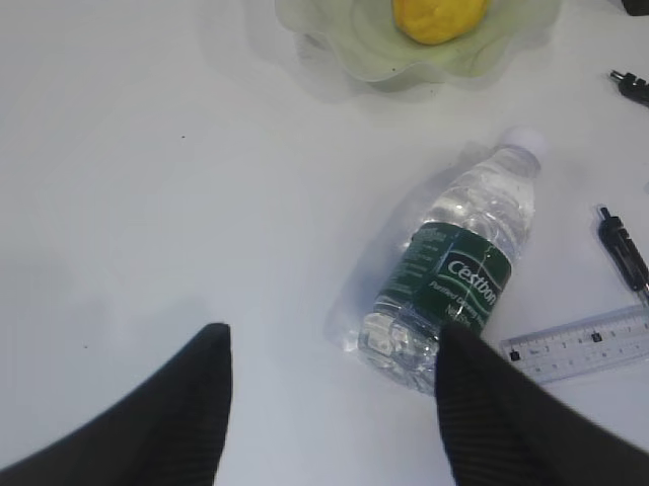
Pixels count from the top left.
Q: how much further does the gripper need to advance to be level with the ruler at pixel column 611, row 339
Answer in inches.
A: 6.4
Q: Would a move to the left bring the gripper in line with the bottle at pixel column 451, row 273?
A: no
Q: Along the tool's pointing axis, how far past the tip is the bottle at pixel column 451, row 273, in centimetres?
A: 14.2
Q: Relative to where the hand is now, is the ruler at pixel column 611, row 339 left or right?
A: right
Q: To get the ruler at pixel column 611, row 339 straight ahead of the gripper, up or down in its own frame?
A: down
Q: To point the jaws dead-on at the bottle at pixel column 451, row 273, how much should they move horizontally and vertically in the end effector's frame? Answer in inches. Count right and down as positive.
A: 2.6, 1.9
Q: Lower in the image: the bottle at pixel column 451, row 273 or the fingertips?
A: the fingertips
